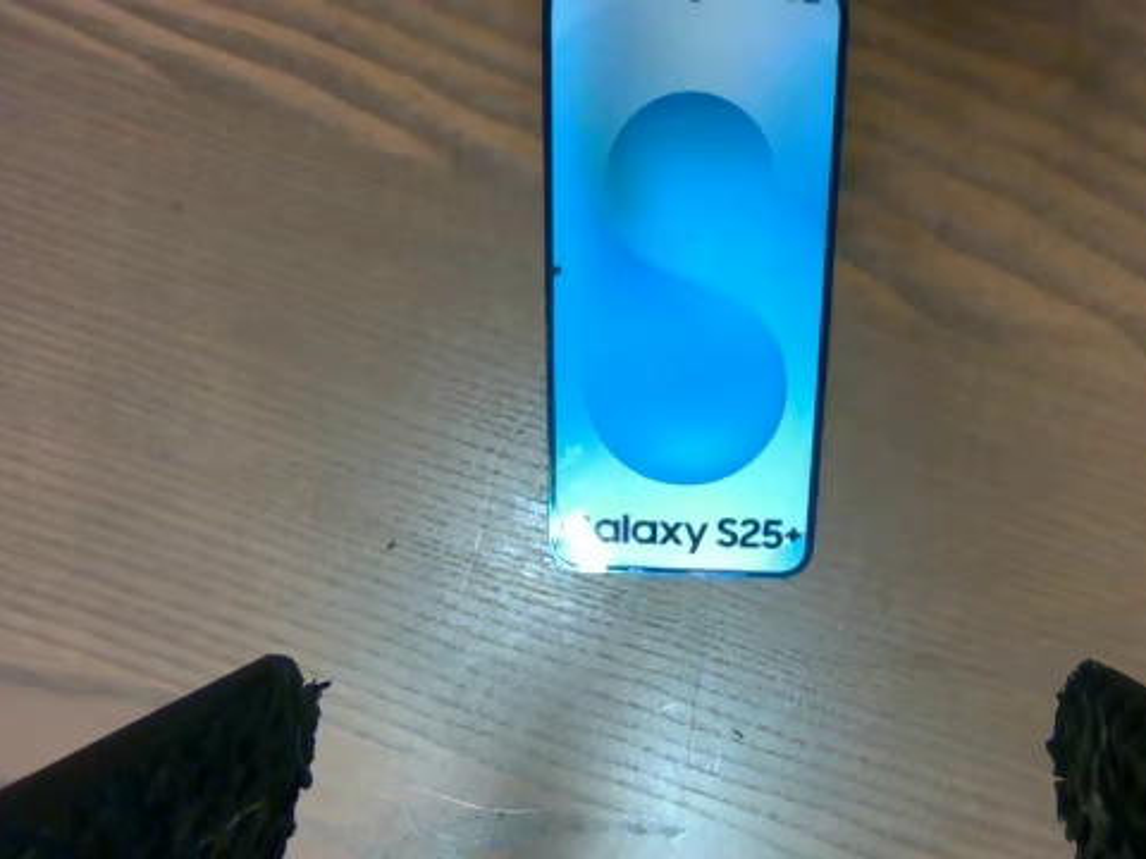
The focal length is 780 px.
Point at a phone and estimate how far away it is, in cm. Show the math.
Position in the image: (693, 120)
Edges: (547, 287), (829, 287)
Size in the image = 829 - 547 = 282 px
Physical size ~ 7.4 cm
Distance = focal length * physical size / size in the image = 780 * 7.4 / 282 = 20.5 cm
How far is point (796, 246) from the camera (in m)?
0.202
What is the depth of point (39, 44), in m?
0.200
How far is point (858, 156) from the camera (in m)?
0.205
